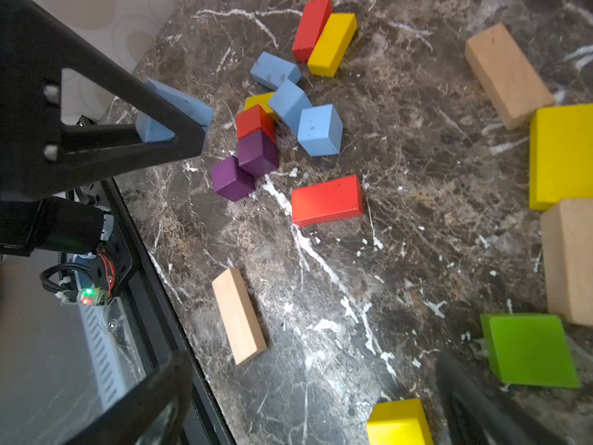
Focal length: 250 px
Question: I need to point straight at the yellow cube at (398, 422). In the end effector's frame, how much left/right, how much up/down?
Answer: right by 5 centimeters, down by 7 centimeters

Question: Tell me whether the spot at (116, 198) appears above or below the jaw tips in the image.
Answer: above

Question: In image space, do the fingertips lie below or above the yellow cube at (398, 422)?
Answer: above

